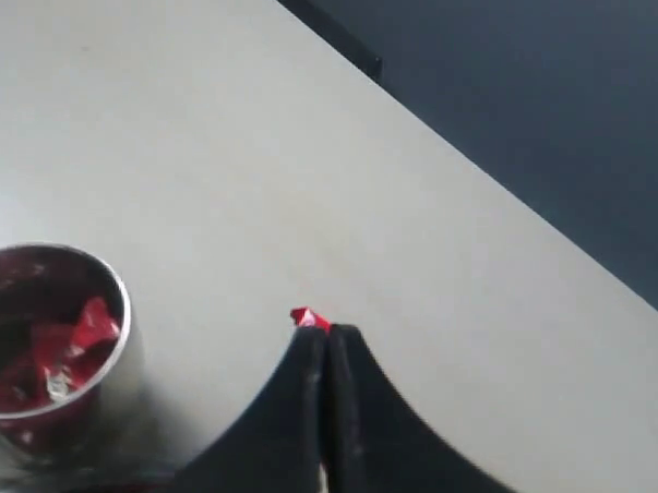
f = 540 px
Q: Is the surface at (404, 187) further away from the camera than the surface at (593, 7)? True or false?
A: False.
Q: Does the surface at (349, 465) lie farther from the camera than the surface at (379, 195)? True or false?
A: False.
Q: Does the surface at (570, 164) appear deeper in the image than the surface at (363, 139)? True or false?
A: True.
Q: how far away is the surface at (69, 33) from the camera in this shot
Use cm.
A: 40.6 cm.
